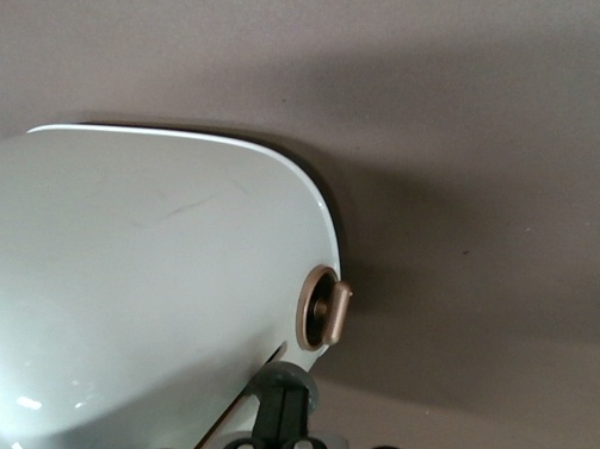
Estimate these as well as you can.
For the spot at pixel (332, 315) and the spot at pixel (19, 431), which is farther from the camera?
spot at pixel (332, 315)

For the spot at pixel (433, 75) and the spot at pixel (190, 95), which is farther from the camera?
spot at pixel (190, 95)

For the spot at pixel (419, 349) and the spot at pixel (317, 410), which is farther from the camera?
spot at pixel (317, 410)

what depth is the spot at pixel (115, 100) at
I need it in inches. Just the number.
10.7

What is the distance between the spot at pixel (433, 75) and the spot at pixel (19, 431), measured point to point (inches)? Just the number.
7.2

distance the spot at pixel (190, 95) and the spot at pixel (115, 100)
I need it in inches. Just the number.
2.2

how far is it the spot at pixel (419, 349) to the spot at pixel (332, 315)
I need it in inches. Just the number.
2.8

